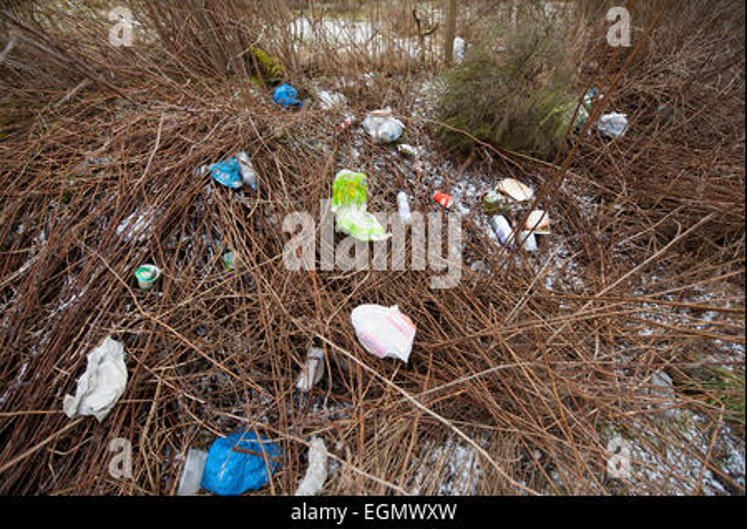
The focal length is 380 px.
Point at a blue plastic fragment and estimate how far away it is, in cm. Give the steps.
Location: (239, 463)
Opposite edges: (201, 483), (278, 446)
Span in pixels = sqrt((278 - 201)**2 + (483 - 446)**2) = 85 px
Real span ~ 26.1 cm
Distance from the camera = focal length * real span / span in pixels = 380 * 26.1 / 85 = 116.7 cm
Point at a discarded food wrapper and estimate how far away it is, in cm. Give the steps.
Location: (100, 382)
Opposite edges: (72, 417), (120, 344)
Span in pixels = sqrt((120 - 72)**2 + (417 - 344)**2) = 87 px
Real span ~ 27.6 cm
Distance from the camera = focal length * real span / span in pixels = 380 * 27.6 / 87 = 120.6 cm
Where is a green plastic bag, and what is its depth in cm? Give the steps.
Location: (361, 224)
Opposite edges: (336, 214), (390, 236)
Span in pixels = sqrt((390 - 336)**2 + (236 - 214)**2) = 58 px
Real span ~ 24.4 cm
Distance from the camera = focal length * real span / span in pixels = 380 * 24.4 / 58 = 159.9 cm
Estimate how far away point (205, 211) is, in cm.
157.7
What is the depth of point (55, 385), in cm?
122.2
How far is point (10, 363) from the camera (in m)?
1.264
